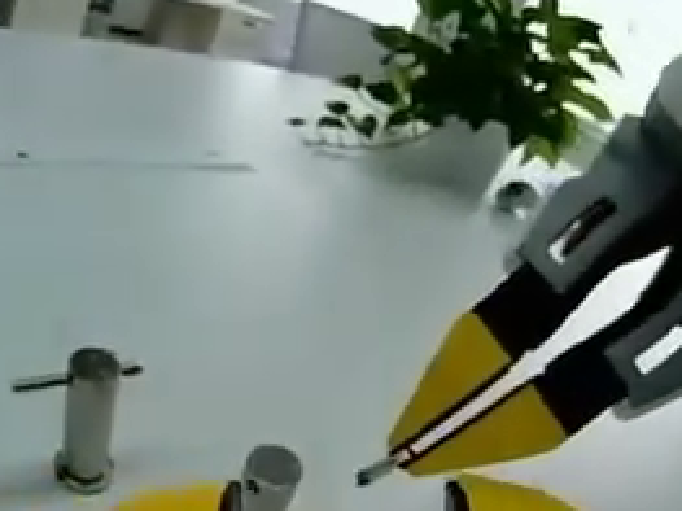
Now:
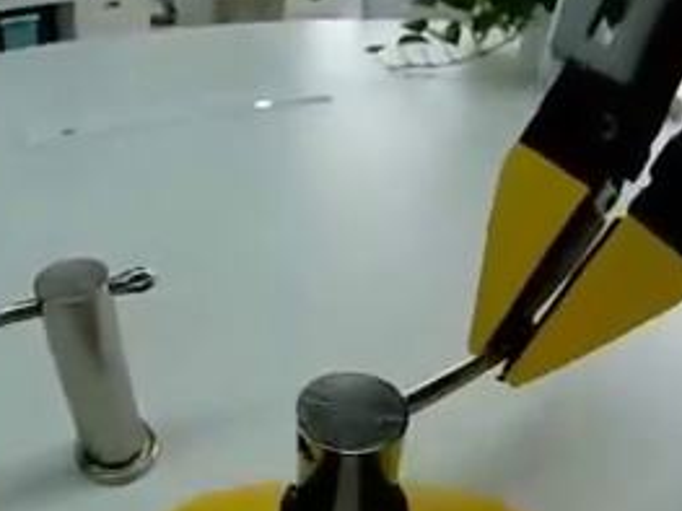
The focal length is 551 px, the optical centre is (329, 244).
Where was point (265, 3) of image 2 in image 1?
[200, 18]
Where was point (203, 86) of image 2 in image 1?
[141, 128]
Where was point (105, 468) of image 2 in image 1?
[78, 481]
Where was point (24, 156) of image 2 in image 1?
out of view
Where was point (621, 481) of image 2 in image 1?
out of view
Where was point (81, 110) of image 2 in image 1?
[32, 128]
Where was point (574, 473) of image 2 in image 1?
out of view
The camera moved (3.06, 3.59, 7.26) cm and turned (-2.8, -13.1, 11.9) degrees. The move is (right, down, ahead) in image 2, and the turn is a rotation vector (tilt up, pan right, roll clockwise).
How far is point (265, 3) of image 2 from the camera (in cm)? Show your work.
Match in image 1: (200, 18)
Lens distortion: too large to triangulate
Depth ~ 329.5 cm
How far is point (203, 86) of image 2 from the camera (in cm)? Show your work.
Match in image 1: (141, 128)
Lens distortion: too large to triangulate
Depth ~ 55.4 cm
